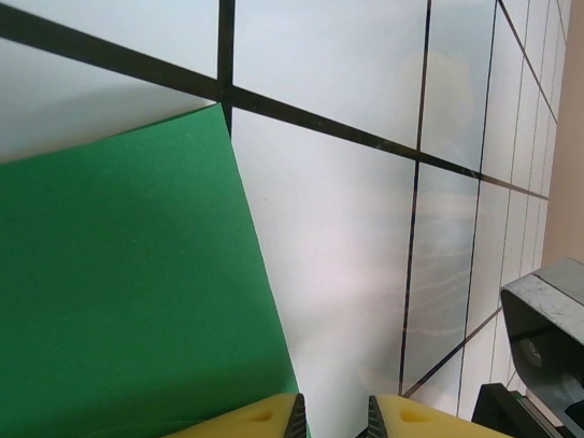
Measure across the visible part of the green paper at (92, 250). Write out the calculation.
Real size ≈ 4.4 cm
Edge pixels: (65, 150), (140, 424)
Size in the image = sqrt((140 - 65)^2 + (424 - 150)^2) = 284 px
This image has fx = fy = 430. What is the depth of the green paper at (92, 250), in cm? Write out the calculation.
Distance = focal length * real size / size in the image = 430 * 4.4 / 284 = 6.7 cm
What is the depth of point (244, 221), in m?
0.09
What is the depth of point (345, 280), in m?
0.13
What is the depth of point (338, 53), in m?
0.11
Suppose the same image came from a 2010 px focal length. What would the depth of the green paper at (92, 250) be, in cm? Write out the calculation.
Distance = focal length * real size / size in the image = 2010 * 4.4 / 284 = 31.1 cm
